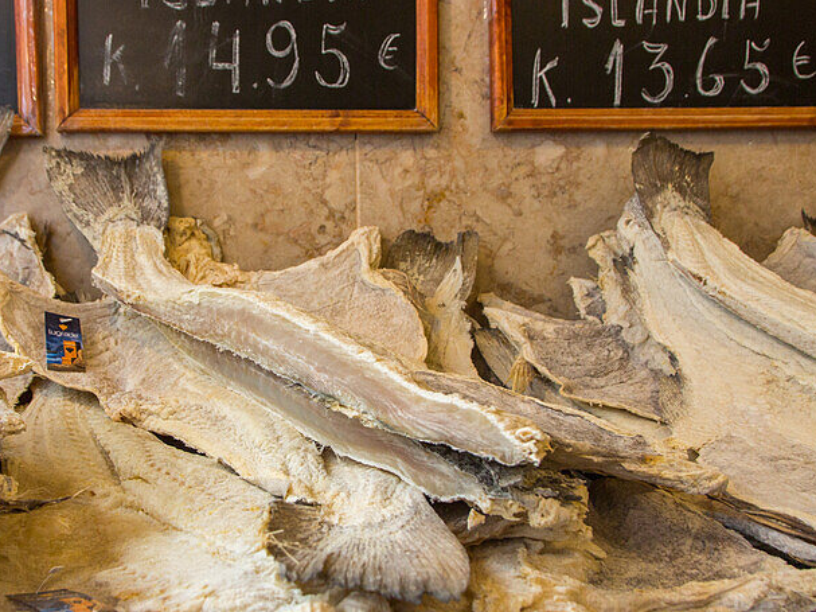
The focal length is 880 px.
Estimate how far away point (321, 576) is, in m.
0.548
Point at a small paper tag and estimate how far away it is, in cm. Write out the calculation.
Pixel: (57, 603)
Edges: (7, 597), (98, 607)
Size in pixels = sqrt((98 - 7)**2 + (607 - 597)**2) = 92 px
Actual size ~ 5.9 cm
Depth = focal length * actual size / size in pixels = 880 * 5.9 / 92 = 56.4 cm
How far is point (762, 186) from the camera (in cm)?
113.4
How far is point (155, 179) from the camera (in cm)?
102.4
